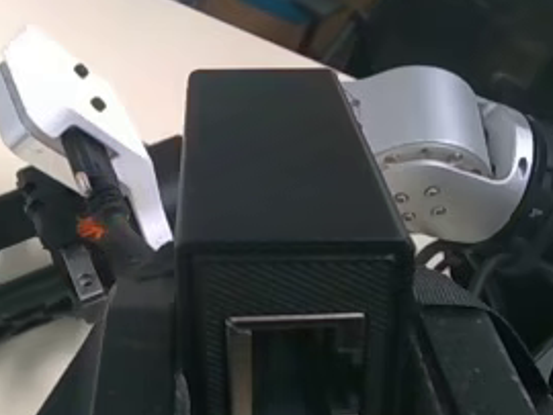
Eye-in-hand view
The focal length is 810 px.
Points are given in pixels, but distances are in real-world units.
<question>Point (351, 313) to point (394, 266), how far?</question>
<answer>0.6 centimetres</answer>
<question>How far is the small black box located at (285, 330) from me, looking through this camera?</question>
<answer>7.2 centimetres</answer>
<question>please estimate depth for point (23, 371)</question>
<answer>30.7 centimetres</answer>
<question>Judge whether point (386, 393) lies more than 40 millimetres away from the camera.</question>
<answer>Yes</answer>
